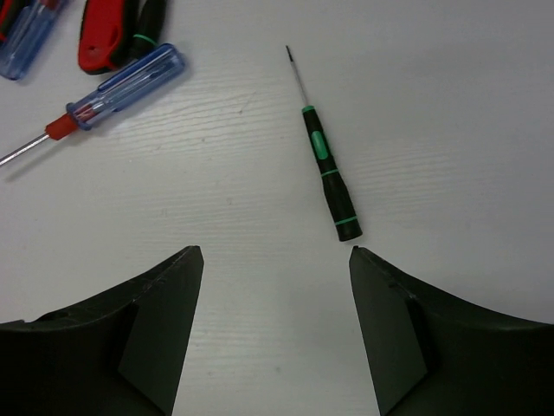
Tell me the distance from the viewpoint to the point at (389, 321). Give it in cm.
Around 9.6cm.

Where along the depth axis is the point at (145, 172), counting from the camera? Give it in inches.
Around 10.4in.

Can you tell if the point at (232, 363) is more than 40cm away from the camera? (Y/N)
N.

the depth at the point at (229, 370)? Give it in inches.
Around 10.1in.

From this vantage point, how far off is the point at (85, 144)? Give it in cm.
Around 27.1cm.

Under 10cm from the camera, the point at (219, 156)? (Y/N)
N.

